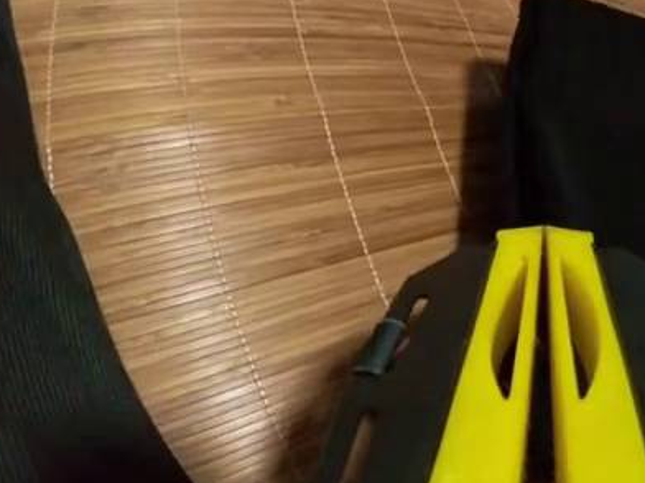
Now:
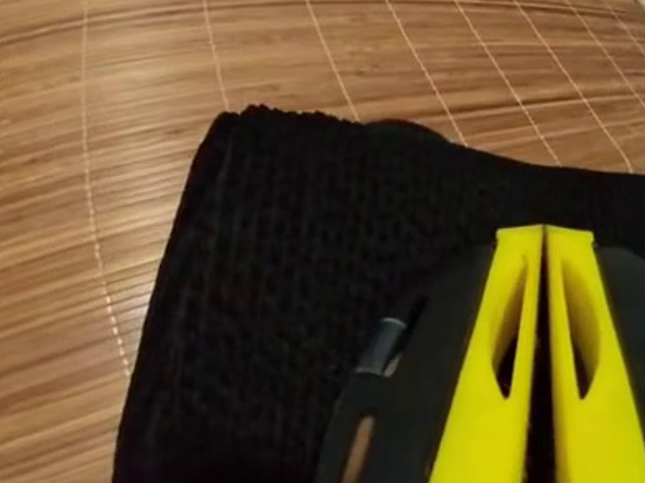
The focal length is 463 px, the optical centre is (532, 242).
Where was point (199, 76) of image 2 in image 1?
[445, 1]
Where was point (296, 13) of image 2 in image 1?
out of view
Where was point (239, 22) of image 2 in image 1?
out of view
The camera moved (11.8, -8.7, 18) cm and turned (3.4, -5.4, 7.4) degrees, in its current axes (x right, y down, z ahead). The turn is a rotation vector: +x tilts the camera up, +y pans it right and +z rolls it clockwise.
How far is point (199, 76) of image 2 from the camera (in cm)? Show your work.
Match in image 1: (445, 1)
Lens distortion: too large to triangulate
Depth ≈ 20.7 cm
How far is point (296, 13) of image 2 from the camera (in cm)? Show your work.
Match in image 1: out of view, so can't triangulate
Depth ≈ 26.2 cm
